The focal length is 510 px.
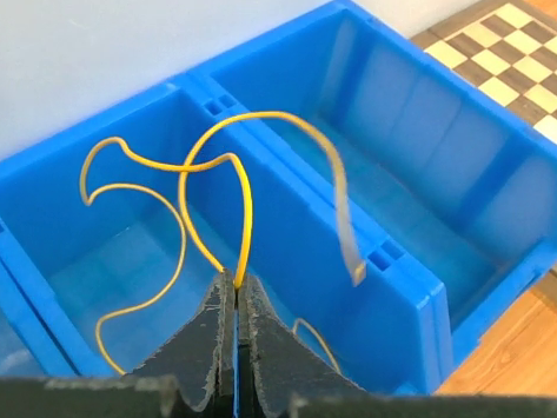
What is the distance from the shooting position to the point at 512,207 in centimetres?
37.0

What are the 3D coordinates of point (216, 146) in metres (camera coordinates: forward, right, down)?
(0.317, -0.039, -0.039)

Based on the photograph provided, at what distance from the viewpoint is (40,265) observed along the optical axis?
12.85 inches

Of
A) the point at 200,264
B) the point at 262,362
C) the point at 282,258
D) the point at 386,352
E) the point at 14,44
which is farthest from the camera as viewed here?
the point at 200,264

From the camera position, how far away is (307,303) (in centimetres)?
33.5

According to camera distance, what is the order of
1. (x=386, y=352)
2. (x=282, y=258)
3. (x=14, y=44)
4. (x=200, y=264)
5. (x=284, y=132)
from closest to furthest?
1. (x=14, y=44)
2. (x=386, y=352)
3. (x=282, y=258)
4. (x=200, y=264)
5. (x=284, y=132)

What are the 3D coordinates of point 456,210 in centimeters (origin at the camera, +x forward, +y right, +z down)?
(40.8, 13.8, 0.1)

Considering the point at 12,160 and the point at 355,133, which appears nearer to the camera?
the point at 12,160

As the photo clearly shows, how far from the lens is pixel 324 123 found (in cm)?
46.7

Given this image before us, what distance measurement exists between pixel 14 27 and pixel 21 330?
139 millimetres

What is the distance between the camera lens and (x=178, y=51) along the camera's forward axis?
0.313 meters

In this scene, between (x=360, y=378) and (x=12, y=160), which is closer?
(x=12, y=160)

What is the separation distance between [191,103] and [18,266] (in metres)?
0.143

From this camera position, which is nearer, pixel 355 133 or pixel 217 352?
pixel 217 352

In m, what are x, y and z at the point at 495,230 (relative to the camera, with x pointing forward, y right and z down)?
(0.390, 0.160, 0.016)

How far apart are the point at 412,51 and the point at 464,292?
0.594ft

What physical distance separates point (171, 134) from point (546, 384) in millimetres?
309

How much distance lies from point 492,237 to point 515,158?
0.073 metres

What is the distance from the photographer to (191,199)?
39.5 centimetres

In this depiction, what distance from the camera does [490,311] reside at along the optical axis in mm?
323

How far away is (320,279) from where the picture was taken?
306 mm

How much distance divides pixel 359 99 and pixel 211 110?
155 millimetres

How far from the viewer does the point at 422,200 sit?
43.1 centimetres
